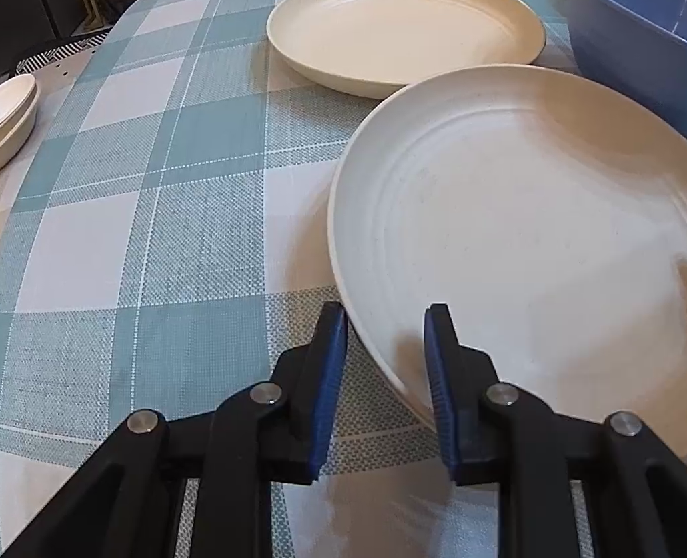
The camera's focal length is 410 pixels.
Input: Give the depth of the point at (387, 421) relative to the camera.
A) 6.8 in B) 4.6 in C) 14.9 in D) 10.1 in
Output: A) 6.8 in
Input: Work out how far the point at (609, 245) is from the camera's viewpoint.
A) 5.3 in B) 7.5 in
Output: B) 7.5 in
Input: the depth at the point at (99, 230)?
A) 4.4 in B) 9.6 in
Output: B) 9.6 in
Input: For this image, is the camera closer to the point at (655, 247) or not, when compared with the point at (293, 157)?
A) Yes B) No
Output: A) Yes
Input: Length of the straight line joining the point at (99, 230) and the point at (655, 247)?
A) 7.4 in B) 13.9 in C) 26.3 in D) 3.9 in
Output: B) 13.9 in
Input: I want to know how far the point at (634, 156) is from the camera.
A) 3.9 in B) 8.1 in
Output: B) 8.1 in
